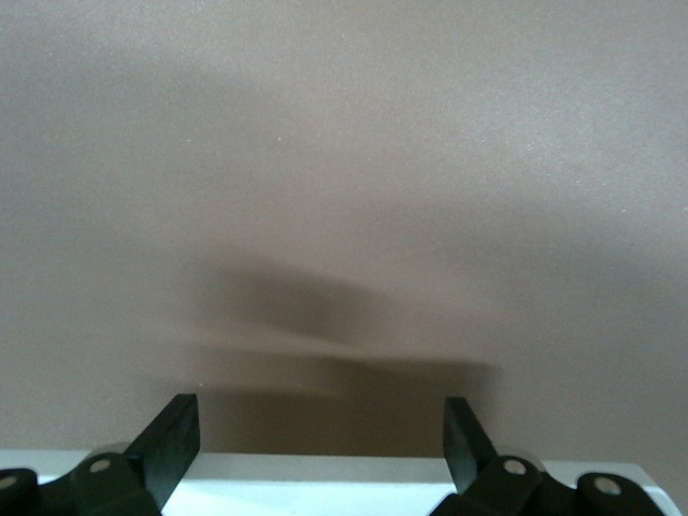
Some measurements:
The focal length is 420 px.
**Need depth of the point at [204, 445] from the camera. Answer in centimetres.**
23.8

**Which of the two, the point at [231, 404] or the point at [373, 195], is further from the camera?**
point at [231, 404]

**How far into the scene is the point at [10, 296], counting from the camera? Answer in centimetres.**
20.6

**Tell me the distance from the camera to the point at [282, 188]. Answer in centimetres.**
19.0

